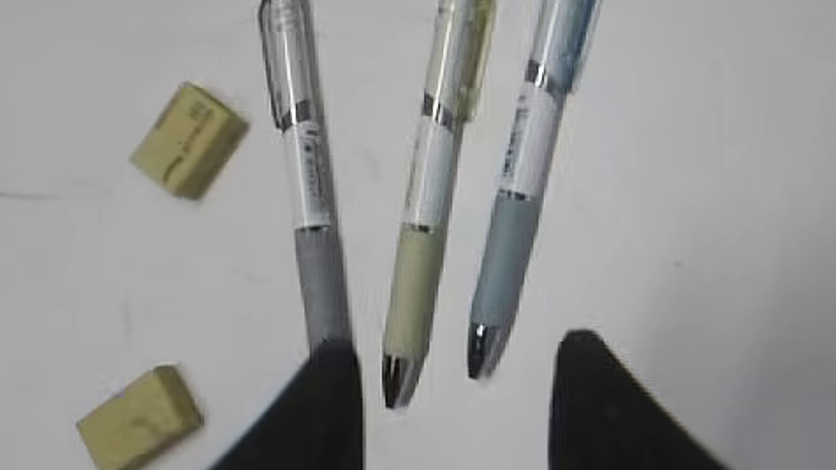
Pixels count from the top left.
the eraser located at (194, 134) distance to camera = 28 cm
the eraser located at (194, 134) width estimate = 3 cm
